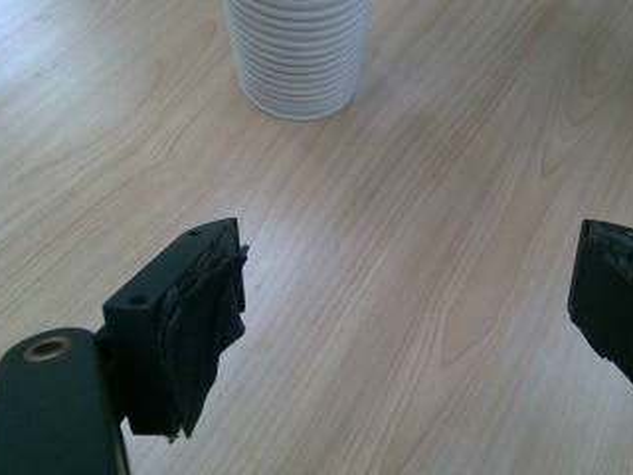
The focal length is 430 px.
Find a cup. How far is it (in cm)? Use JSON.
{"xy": [297, 38], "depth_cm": 19.3}
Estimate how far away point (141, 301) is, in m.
0.066
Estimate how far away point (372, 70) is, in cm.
26.7
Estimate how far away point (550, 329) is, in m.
0.217
